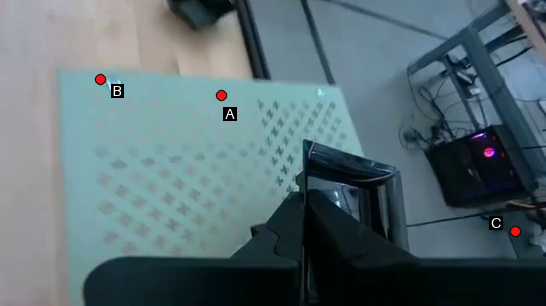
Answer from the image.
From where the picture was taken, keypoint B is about 0.167m away.
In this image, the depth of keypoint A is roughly 0.206m.
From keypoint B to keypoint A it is 0.077m.
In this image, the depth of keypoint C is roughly 2.133m.
